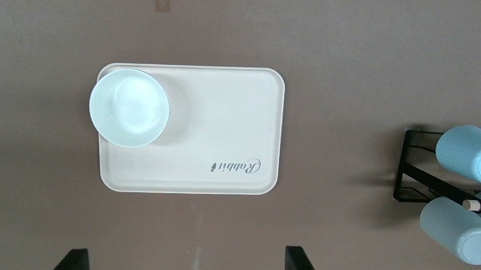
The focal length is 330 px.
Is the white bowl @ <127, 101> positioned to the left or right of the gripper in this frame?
To bring the tool in line with the white bowl @ <127, 101>, nudge it left.

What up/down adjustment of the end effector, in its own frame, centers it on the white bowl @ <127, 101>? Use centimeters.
In the wrist camera image, the vertical offset of the white bowl @ <127, 101> from the gripper's pointing line is 7.3 cm up.

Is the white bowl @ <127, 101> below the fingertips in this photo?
No.

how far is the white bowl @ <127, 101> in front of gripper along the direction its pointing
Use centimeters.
Projected onto the approach axis, the distance from the fingertips to the white bowl @ <127, 101> comes to 37.9 cm.

